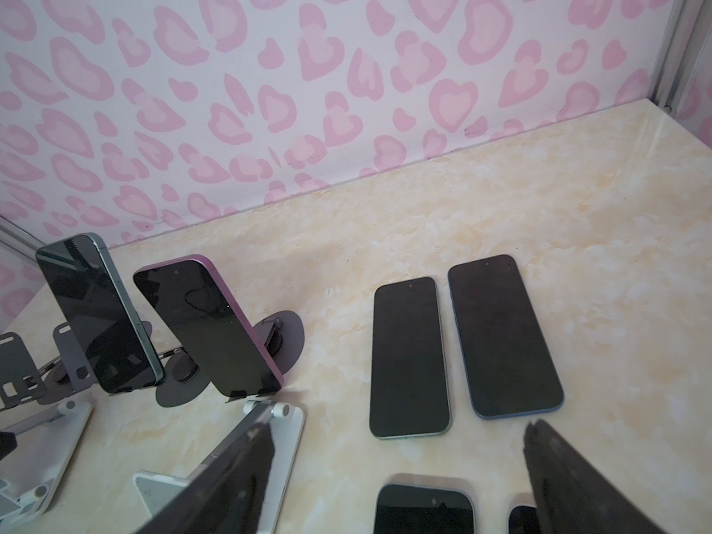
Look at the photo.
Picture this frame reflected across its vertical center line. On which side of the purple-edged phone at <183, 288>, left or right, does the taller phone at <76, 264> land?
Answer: right
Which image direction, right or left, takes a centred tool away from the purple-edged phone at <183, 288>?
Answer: right
